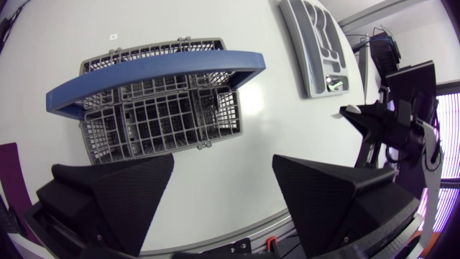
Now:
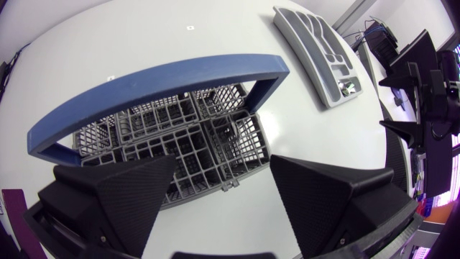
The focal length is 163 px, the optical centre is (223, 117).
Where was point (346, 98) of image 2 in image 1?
[329, 93]
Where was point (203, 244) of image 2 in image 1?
[175, 196]
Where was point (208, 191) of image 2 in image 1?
[186, 147]
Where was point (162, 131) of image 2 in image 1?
[157, 93]
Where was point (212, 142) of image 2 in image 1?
[196, 107]
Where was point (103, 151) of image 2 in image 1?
[105, 106]
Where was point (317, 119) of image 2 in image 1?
[297, 104]
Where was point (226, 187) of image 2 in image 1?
[200, 146]
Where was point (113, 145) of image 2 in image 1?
[115, 101]
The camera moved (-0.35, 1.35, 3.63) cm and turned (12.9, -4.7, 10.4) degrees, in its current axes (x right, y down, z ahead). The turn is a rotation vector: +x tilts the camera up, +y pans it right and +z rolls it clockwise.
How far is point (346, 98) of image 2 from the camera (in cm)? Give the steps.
In image 1: (329, 93)
Lens distortion: too large to triangulate
Estimated depth ≈ 38.7 cm
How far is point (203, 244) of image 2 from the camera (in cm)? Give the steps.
In image 1: (175, 196)
Lens distortion: too large to triangulate
Estimated depth ≈ 22.3 cm
